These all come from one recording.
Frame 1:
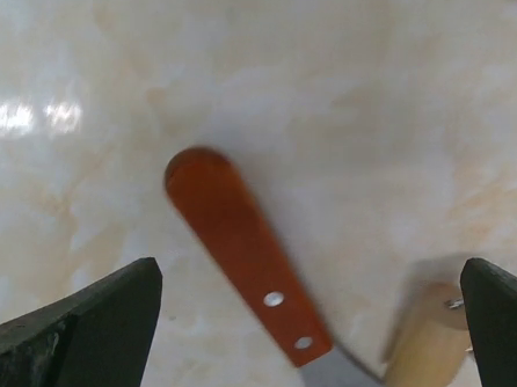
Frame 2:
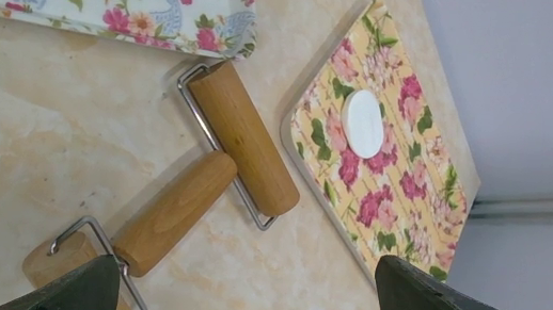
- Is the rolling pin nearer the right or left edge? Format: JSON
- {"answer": "left"}
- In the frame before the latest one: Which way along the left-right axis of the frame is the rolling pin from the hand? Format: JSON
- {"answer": "right"}
